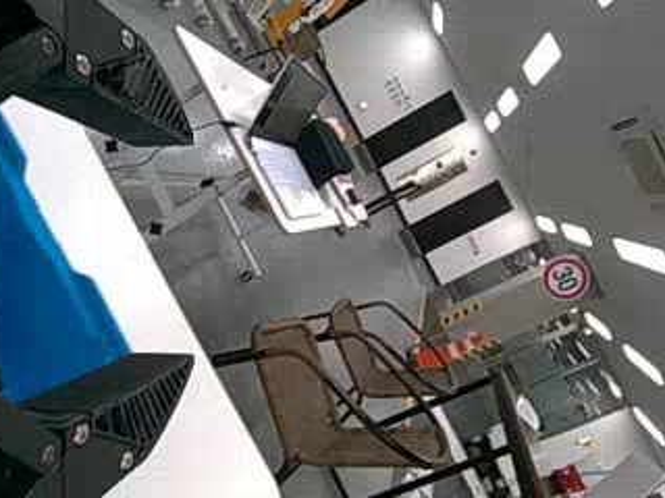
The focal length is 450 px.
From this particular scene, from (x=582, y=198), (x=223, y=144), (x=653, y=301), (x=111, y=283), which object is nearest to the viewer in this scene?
(x=111, y=283)

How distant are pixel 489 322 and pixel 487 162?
332.4 centimetres

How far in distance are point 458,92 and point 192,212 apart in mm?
8299

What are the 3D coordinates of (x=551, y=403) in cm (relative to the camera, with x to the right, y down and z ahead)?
(481.2, 340.0, 967.6)

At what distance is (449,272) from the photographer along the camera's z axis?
9876 millimetres

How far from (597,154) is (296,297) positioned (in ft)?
12.176

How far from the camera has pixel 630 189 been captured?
4.292m

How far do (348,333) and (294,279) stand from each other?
1403 millimetres

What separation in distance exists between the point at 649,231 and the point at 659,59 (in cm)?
207.3

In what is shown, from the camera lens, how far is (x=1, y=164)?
0.994 ft

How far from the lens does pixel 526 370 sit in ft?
32.640

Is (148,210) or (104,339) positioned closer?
(104,339)

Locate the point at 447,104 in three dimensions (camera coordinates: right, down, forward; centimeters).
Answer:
(225.3, -281.7, 868.3)

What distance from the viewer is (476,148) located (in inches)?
351.36

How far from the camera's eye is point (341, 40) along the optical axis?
27.437ft

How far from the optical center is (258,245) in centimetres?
277.8

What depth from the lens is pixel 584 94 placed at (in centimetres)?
419.9

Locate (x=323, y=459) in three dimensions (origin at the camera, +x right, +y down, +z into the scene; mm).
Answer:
(-24, 575, 1230)

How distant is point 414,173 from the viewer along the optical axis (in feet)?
29.982

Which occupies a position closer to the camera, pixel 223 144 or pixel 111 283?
pixel 111 283

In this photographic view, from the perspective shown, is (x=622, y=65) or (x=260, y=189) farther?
(x=622, y=65)

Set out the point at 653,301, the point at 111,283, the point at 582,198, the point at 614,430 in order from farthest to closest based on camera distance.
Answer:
the point at 614,430
the point at 582,198
the point at 653,301
the point at 111,283

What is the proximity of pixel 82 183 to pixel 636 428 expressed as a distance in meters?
10.524
